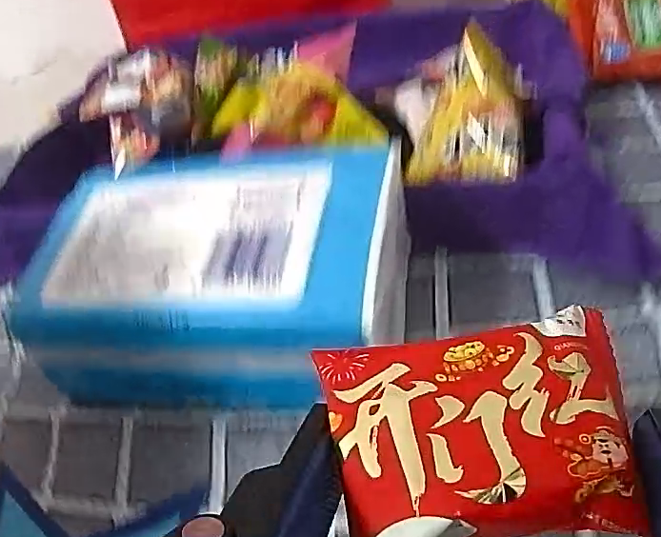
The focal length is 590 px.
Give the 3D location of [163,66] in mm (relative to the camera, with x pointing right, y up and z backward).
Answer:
(-107, 119, -333)

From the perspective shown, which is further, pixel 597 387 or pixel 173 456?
pixel 173 456

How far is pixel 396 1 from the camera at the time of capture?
20.69 inches

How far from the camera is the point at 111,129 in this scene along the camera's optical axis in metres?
0.376

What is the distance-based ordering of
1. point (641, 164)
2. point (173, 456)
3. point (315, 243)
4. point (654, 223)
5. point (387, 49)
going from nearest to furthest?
1. point (315, 243)
2. point (173, 456)
3. point (654, 223)
4. point (641, 164)
5. point (387, 49)

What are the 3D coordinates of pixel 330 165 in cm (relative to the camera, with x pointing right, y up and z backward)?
(-0.1, 3.9, -22.3)

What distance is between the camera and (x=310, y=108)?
0.291 meters

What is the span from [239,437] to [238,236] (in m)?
0.075

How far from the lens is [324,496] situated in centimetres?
10.2

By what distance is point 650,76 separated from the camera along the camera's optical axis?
1.042ft

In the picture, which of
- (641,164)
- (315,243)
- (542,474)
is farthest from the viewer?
(641,164)

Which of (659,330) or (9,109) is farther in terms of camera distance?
(9,109)

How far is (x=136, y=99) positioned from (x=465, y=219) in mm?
210

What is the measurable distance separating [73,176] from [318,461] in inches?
13.26

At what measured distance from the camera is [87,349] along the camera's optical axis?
0.215 metres

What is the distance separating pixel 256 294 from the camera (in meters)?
0.188

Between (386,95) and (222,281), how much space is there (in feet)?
0.694

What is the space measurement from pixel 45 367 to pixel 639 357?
0.244 meters

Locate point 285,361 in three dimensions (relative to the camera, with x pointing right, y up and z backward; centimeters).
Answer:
(-1.6, -3.0, -19.4)

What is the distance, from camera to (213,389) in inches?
8.50

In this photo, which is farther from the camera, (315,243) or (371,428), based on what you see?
(315,243)

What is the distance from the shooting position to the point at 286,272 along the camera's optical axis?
19.1 centimetres

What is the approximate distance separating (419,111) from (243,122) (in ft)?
0.326
